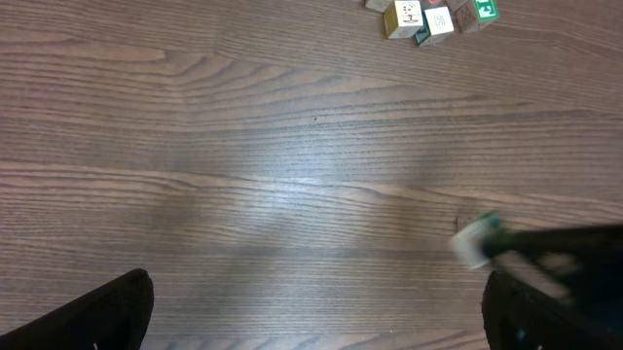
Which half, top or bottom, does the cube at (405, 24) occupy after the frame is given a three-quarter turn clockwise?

top

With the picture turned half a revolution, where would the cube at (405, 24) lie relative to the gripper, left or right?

left

